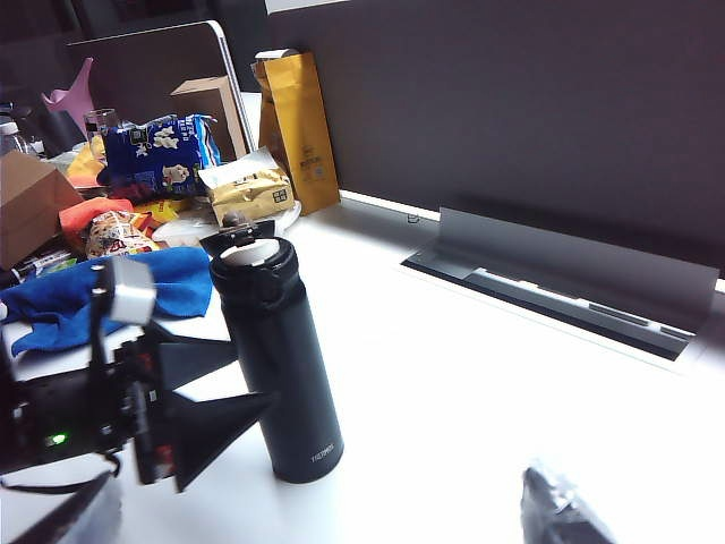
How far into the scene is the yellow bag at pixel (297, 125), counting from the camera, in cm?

90.1

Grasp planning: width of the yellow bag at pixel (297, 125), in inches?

5.1

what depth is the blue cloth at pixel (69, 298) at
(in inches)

28.4

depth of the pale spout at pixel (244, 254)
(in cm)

35.6

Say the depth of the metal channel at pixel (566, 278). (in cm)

64.5

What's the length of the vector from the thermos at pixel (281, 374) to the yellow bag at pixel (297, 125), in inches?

24.3

